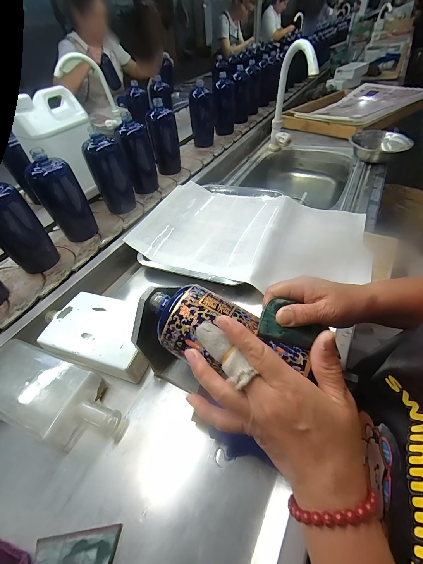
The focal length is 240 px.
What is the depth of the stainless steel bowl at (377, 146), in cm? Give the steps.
Opposite edges: (350, 143), (414, 143)
Actual span ≈ 19.0 cm
Apparent span = 414 - 350 = 64 px
Depth = focal length × actual span / apparent span = 240 × 19.0 / 64 = 71.2 cm
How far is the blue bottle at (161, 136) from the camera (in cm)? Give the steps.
Opposite edges: (156, 97), (170, 175)
Actual span ≈ 24.1 cm
Apparent span = √((170 - 156)² + (175 - 97)²) = 79 px
Depth = focal length × actual span / apparent span = 240 × 24.1 / 79 = 73.2 cm
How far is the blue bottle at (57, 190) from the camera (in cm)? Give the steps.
Opposite edges: (32, 150), (90, 239)
Actual span ≈ 22.8 cm
Apparent span = √((90 - 32)² + (239 - 150)²) = 106 px
Depth = focal length × actual span / apparent span = 240 × 22.8 / 106 = 51.6 cm
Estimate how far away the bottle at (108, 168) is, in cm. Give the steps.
Opposite edges: (93, 133), (129, 212)
Actual span ≈ 21.3 cm
Apparent span = √((129 - 93)² + (212 - 133)²) = 87 px
Depth = focal length × actual span / apparent span = 240 × 21.3 / 87 = 58.8 cm
